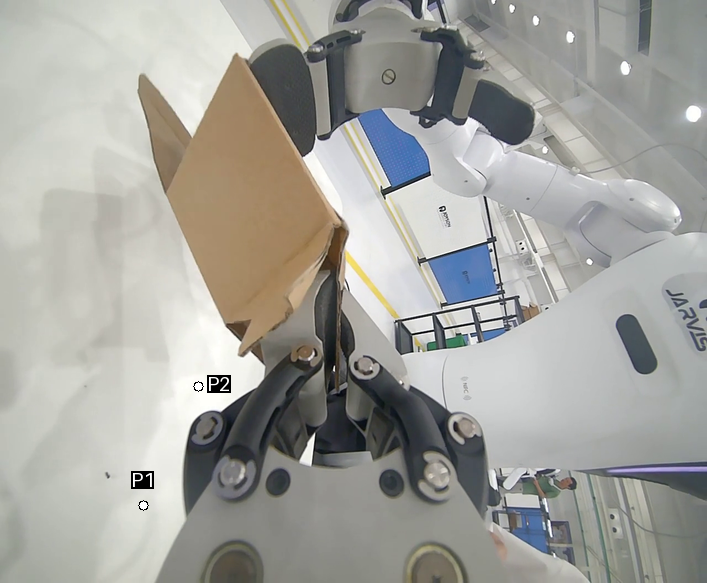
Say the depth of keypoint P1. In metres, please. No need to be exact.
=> 0.18
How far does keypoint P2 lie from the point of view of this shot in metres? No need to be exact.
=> 0.25
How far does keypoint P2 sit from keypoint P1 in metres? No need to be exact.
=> 0.10
